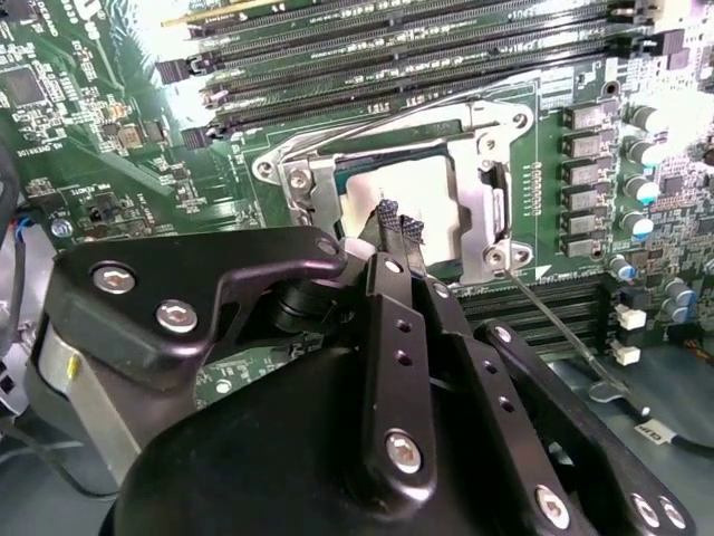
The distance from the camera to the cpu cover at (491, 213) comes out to 16.0 cm.
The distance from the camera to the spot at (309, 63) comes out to 14.5 cm.
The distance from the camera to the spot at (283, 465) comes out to 6.1 cm.
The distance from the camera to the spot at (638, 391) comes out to 19.3 cm.
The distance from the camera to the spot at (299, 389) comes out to 7.5 cm.
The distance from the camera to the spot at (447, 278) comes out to 18.6 cm.
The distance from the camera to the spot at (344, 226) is 17.1 cm.
